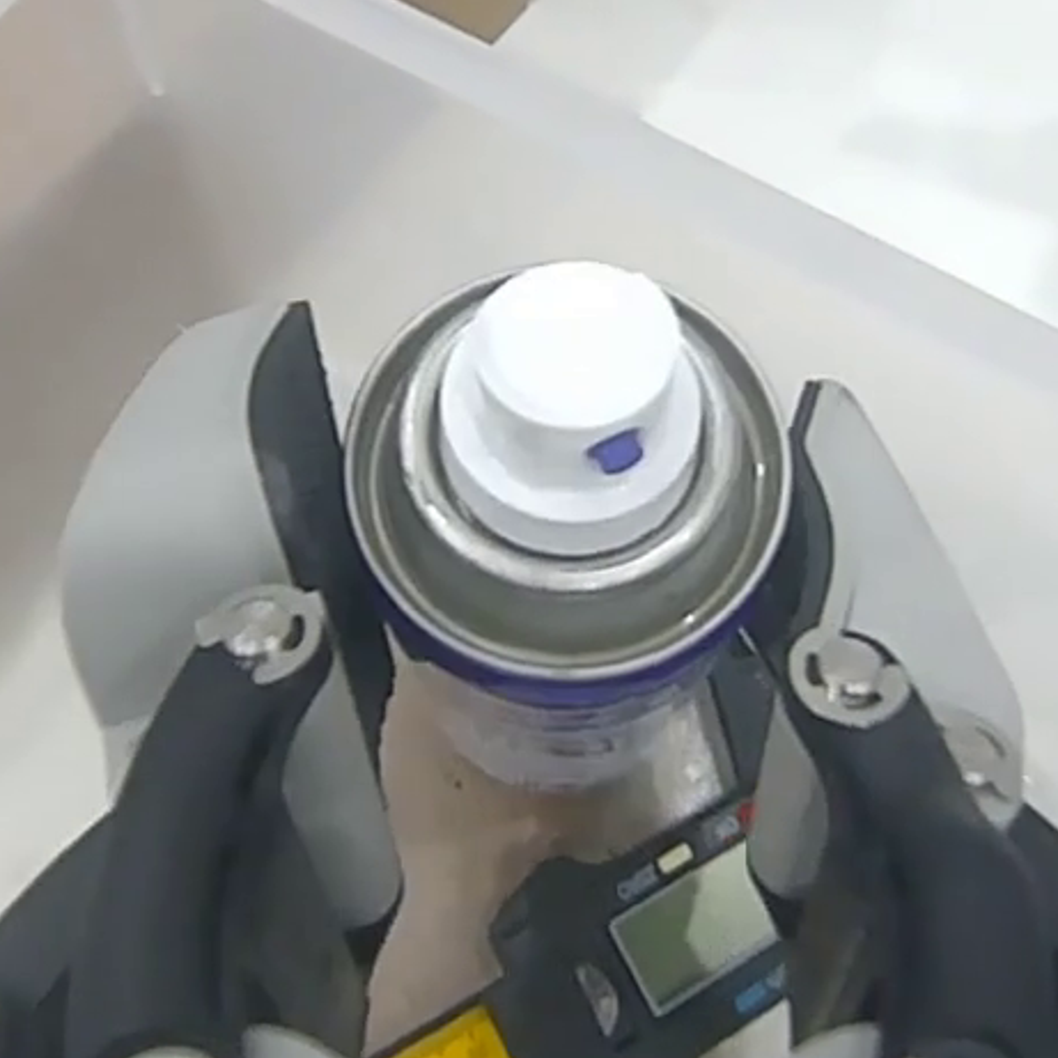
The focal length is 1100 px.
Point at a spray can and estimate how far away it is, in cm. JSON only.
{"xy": [565, 457], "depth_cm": 9.3}
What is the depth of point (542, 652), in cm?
10.2
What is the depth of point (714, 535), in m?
0.104
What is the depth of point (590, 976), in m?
0.158
